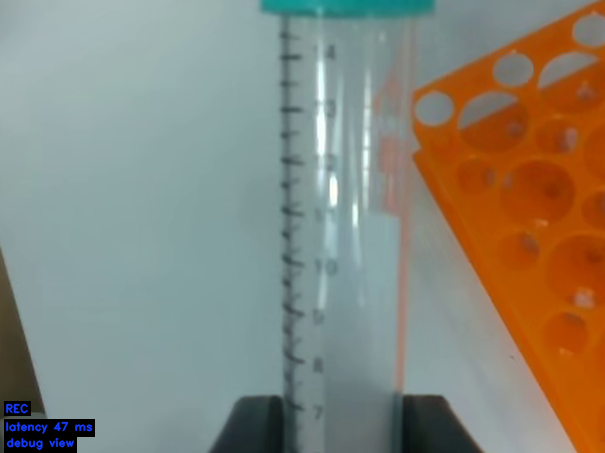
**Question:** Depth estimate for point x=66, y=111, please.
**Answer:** around 0.379 m

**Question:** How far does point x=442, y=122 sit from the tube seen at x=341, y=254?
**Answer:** around 0.205 m

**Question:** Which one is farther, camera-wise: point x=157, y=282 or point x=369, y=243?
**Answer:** point x=157, y=282

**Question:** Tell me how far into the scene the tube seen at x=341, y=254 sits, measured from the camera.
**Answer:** around 0.102 m

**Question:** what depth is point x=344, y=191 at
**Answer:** around 0.100 m

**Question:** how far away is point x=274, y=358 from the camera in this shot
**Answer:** around 0.324 m

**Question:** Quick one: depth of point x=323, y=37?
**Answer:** around 0.097 m

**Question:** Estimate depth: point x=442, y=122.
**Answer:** around 0.297 m

